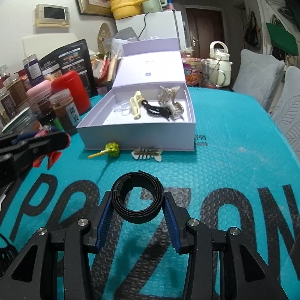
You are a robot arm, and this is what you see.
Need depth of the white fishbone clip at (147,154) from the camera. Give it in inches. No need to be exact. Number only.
10
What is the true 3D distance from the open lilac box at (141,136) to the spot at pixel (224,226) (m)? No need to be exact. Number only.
0.19
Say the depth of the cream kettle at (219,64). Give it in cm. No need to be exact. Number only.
42
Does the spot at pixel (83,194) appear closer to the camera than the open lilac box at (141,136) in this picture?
Yes
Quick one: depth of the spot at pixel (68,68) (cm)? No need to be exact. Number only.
40
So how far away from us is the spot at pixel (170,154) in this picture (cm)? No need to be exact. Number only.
24
